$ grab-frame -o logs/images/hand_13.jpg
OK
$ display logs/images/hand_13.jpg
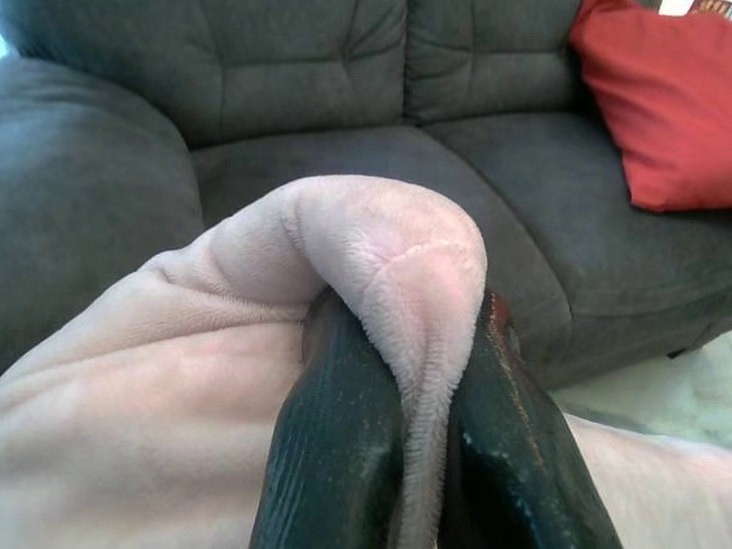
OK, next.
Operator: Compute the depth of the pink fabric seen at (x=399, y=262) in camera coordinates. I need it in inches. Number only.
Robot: 2.6
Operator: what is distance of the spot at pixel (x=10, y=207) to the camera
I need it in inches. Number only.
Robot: 16.6
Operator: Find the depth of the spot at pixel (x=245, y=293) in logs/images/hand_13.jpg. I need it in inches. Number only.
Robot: 4.3
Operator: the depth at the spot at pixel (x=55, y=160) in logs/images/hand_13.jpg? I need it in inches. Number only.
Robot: 19.5
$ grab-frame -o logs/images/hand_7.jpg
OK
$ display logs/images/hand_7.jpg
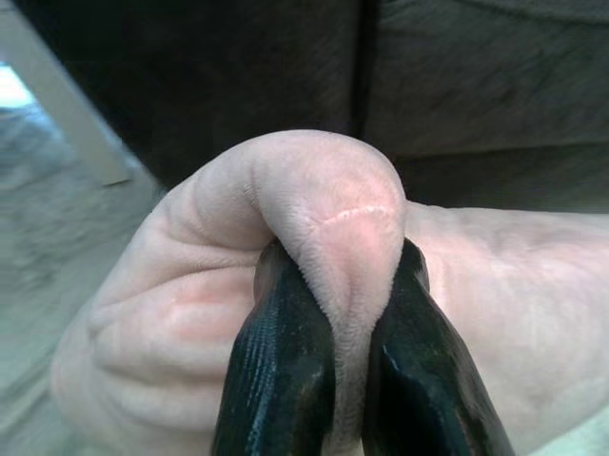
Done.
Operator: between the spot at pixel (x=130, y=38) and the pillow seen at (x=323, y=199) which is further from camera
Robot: spot at pixel (x=130, y=38)
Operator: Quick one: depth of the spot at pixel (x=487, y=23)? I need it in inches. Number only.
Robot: 9.7
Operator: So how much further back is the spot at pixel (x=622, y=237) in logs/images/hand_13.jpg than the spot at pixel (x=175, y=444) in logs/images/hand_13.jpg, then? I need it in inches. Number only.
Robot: 26.8
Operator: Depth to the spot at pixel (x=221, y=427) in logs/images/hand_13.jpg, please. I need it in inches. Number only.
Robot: 3.8
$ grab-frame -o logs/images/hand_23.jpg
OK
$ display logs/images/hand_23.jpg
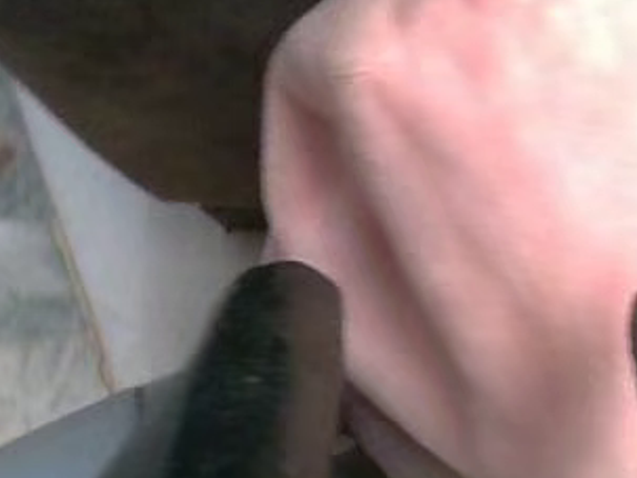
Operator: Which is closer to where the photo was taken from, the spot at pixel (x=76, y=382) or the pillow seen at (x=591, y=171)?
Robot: pillow seen at (x=591, y=171)
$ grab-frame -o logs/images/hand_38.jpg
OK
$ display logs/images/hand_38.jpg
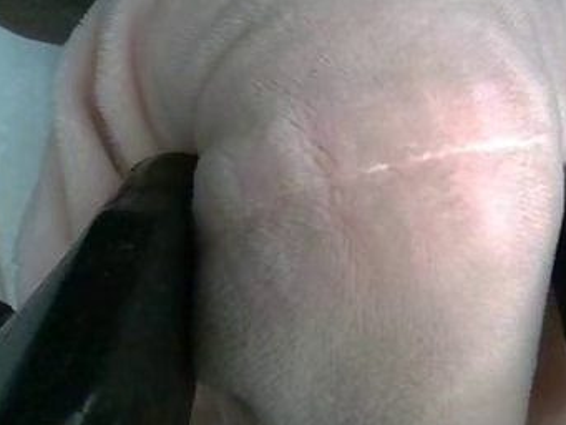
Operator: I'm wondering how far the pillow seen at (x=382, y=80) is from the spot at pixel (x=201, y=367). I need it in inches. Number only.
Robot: 1.4
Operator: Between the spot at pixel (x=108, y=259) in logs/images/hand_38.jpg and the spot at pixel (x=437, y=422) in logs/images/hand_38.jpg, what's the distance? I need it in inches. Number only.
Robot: 1.4
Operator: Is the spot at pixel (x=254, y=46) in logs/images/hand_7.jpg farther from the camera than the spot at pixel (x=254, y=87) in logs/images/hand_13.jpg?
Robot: No
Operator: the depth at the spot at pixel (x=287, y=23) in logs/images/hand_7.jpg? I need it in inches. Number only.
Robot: 9.8
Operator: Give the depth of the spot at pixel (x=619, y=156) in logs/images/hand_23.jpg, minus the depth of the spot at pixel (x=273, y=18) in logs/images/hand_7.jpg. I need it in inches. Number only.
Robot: -4.6
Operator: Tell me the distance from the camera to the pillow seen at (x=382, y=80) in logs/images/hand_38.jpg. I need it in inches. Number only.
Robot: 2.7
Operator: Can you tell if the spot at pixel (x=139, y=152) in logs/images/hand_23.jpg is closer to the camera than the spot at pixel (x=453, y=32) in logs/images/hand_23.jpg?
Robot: No
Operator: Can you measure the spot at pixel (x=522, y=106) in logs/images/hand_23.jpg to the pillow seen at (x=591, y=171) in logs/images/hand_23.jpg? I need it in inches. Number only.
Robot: 0.6
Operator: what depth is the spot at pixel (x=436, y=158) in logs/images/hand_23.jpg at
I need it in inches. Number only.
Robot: 5.0
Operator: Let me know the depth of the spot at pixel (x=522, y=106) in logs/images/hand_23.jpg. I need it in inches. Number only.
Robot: 5.0
